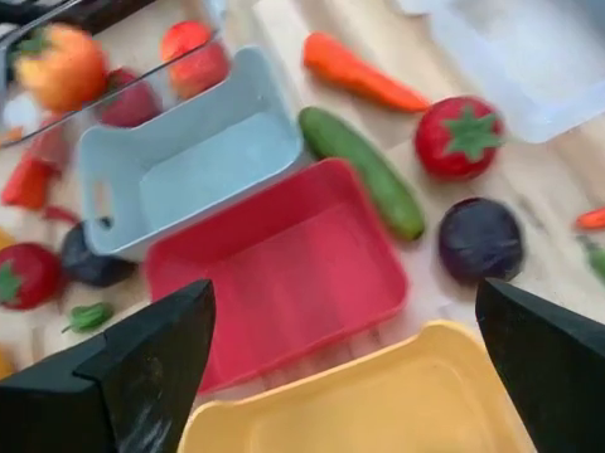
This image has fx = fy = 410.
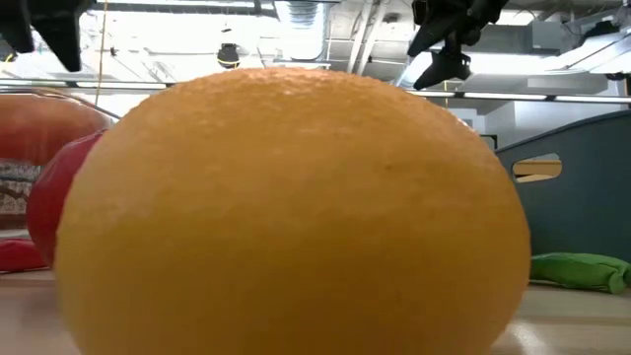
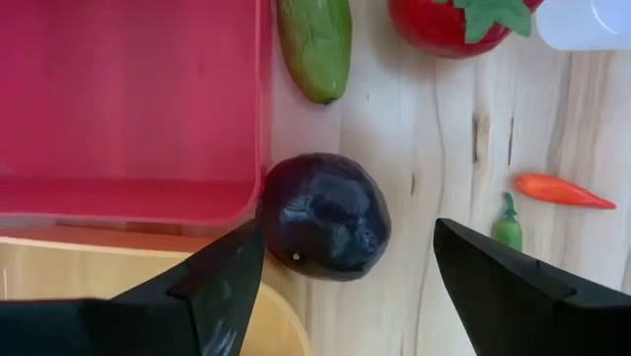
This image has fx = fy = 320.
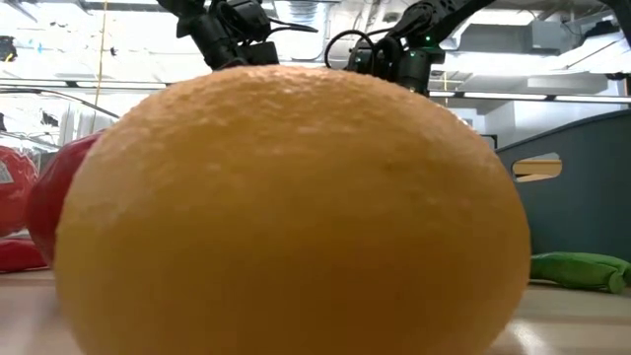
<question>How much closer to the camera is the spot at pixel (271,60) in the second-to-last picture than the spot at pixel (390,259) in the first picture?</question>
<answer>120 millimetres</answer>
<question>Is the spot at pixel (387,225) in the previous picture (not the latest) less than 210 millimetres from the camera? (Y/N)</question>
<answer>Y</answer>
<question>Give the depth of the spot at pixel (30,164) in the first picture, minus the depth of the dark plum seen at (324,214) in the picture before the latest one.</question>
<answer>335 millimetres</answer>
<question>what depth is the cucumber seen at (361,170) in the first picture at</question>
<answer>~334 millimetres</answer>
